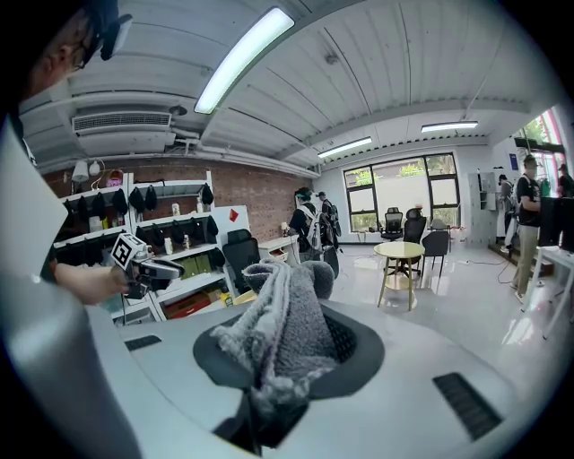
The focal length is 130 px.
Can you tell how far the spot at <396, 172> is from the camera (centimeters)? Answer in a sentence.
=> The spot at <396, 172> appears at a camera distance of 341.6 cm.
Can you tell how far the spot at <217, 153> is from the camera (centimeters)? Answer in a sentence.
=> The spot at <217, 153> appears at a camera distance of 208.8 cm.
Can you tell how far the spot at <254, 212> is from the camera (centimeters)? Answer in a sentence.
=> The spot at <254, 212> appears at a camera distance of 307.7 cm.
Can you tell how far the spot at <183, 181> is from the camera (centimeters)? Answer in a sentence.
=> The spot at <183, 181> appears at a camera distance of 140.6 cm.
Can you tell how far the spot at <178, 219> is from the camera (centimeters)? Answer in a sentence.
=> The spot at <178, 219> appears at a camera distance of 136.6 cm.
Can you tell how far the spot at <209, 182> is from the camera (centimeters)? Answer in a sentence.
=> The spot at <209, 182> appears at a camera distance of 166.5 cm.
